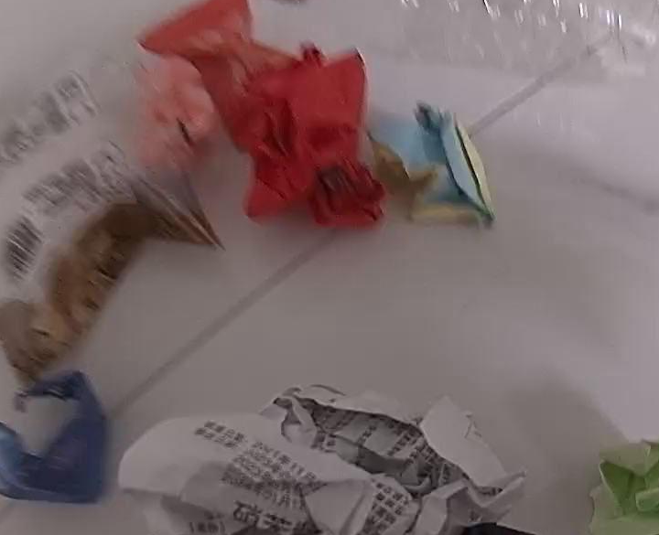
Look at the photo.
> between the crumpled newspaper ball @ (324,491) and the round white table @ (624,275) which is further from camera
The round white table, by depth.
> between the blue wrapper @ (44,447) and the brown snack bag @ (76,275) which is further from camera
The brown snack bag, by depth.
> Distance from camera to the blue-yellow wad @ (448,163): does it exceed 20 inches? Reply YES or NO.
NO.
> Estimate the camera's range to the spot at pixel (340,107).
19.1 centimetres.
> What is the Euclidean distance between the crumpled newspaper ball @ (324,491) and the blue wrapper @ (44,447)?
It's about 11.1 centimetres.
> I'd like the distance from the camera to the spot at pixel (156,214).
Maybe 19.0 centimetres.
